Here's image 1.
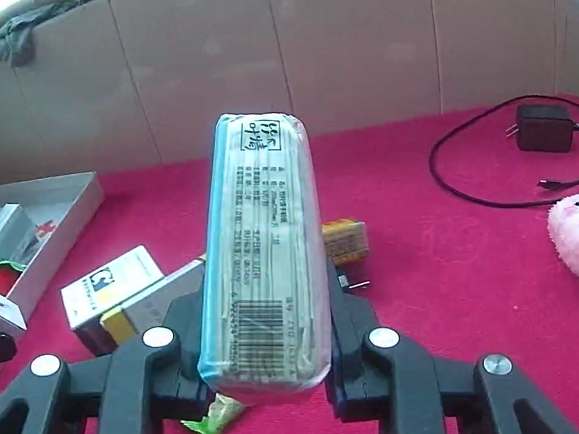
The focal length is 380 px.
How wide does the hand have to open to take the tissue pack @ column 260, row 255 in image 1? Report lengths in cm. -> 2.7 centimeters
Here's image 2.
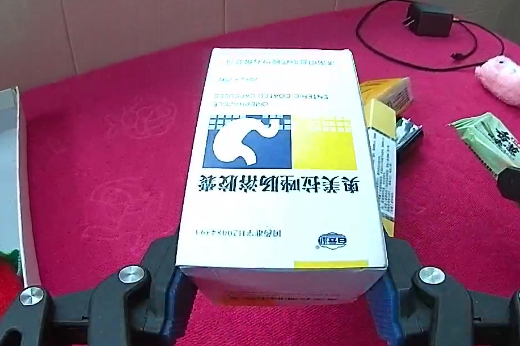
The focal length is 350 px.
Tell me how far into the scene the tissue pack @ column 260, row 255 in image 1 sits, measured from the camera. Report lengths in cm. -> 8.3 centimeters
